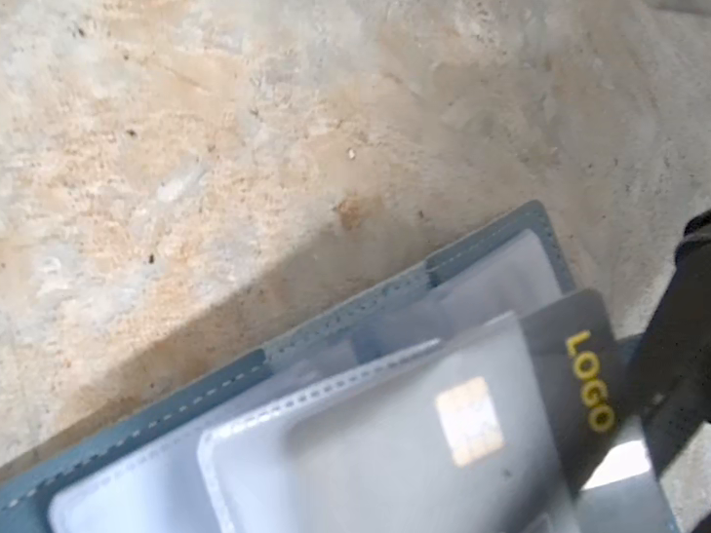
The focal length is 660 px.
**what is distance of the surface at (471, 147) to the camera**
Around 17.8 centimetres

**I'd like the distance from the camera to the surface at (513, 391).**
Around 9.9 centimetres

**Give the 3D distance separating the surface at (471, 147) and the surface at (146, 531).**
Around 12.3 centimetres

